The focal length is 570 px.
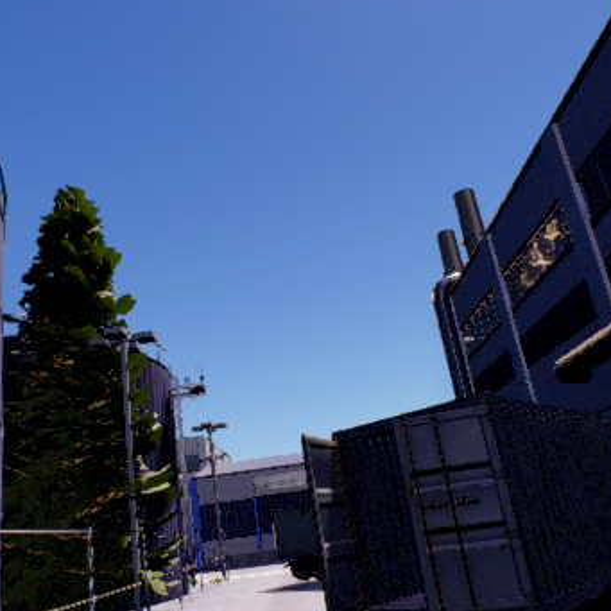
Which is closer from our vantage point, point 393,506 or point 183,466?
point 393,506

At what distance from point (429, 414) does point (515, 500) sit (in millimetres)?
1259

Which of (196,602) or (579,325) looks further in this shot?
(196,602)

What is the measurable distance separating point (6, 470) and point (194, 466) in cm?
5343

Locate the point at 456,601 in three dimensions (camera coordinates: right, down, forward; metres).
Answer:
(1.58, 3.15, 5.97)

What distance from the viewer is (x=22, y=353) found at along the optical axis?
75.7 ft

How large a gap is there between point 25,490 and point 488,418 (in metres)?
18.3

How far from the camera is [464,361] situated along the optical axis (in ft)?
116

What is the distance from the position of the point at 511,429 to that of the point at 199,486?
5211 cm

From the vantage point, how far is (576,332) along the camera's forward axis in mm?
22260

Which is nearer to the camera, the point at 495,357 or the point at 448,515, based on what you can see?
the point at 448,515

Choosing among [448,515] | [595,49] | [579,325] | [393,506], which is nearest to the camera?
[448,515]

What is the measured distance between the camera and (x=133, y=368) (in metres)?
22.7

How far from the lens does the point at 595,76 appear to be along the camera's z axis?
63.6ft

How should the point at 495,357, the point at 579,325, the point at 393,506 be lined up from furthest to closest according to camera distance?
the point at 495,357 → the point at 579,325 → the point at 393,506

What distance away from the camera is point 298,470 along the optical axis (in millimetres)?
55253

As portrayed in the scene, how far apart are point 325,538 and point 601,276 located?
54.4 ft

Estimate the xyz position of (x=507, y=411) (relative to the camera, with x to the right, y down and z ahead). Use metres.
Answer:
(2.40, 1.31, 7.05)

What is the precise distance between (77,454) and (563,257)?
62.3ft

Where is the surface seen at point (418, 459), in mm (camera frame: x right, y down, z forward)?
(1265, 1784, 6541)

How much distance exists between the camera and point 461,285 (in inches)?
1368

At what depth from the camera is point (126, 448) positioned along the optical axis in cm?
2064

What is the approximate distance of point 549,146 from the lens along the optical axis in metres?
22.3
